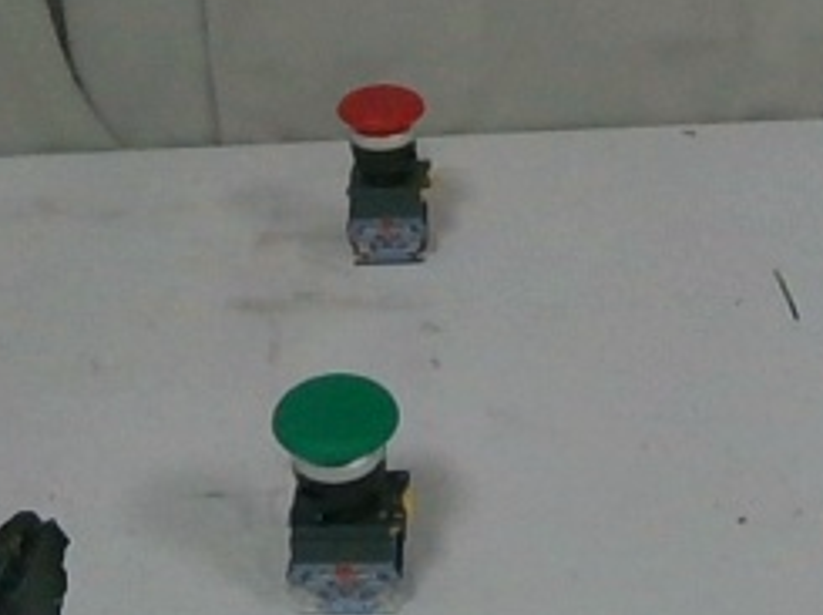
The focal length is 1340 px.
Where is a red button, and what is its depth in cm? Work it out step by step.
Pixel: (381, 109)
Opposite edges: (337, 110), (424, 110)
Apparent size = 424 − 337 = 87 px
True size ≈ 3.8 cm
Distance = focal length × true size / apparent size = 1340 × 3.8 / 87 = 58.5 cm
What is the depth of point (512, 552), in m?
0.454
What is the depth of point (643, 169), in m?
0.674
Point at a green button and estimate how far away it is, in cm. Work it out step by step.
Pixel: (334, 418)
Opposite edges: (273, 420), (398, 420)
Apparent size = 398 − 273 = 125 px
True size ≈ 3.7 cm
Distance = focal length × true size / apparent size = 1340 × 3.7 / 125 = 39.7 cm
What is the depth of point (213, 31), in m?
0.660
